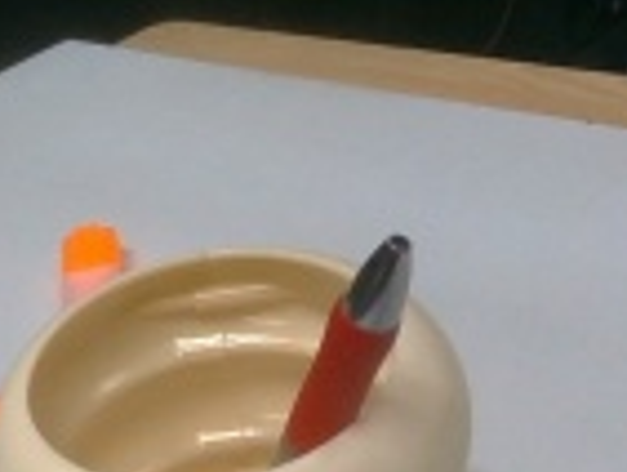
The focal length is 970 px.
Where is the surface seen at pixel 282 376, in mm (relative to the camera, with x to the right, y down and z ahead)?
(-9, 36, 253)

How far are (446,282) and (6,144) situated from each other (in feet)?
0.982

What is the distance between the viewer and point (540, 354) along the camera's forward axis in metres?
0.345

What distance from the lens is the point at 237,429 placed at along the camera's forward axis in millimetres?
261

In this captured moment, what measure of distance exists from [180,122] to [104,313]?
331mm

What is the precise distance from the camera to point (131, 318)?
237mm

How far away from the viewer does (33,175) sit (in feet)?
1.689

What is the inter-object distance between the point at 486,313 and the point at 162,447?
0.152 metres

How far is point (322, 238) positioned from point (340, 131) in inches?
4.16

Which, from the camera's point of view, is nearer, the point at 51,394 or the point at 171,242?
the point at 51,394

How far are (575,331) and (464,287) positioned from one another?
4.7 centimetres

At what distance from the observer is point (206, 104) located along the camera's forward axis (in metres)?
0.564

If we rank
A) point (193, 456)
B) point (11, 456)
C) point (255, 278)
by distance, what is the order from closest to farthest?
point (11, 456), point (255, 278), point (193, 456)

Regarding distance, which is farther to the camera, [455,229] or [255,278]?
[455,229]

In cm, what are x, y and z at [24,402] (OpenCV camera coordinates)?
(-6.0, 3.5, 19.5)

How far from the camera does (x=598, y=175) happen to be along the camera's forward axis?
1.452 feet

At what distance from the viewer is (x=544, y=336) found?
13.88 inches

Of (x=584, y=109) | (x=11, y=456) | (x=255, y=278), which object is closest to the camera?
(x=11, y=456)

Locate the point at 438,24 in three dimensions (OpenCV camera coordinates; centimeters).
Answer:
(19.9, -35.3, 168.4)

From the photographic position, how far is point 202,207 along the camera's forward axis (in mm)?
461

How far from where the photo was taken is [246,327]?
25.0 centimetres

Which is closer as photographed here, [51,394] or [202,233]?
[51,394]

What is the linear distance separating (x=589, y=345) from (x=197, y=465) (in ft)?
0.489
